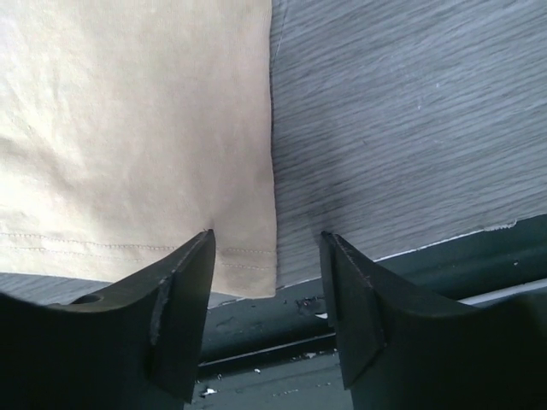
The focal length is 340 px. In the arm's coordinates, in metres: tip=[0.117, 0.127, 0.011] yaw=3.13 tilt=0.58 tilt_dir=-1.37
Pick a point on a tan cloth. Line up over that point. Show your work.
Tan cloth: at (135, 117)
Where the gripper would land: (270, 240)
Gap right in the picture ≈ -0.058 m
Gap up in the picture ≈ 0.054 m
Picture right, in the arm's axes = (cos(yaw), sin(yaw)) = (cos(3.13), sin(3.13)) = (-1.000, 0.012)
Picture up, in the arm's axes = (-sin(yaw), cos(yaw)) = (-0.012, -1.000)
Move = gap right × picture right + gap up × picture up = -0.058 × (-1.000, 0.012) + 0.054 × (-0.012, -1.000) = (0.057, -0.055) m
New position = tip + move = (0.117, 0.127) + (0.057, -0.055) = (0.174, 0.072) m
Length of the move = √(0.057² + (-0.055)²) = 0.079 m
Lined up before the move (within 0.02 m)? 0.079 ≥ 0.02, so no
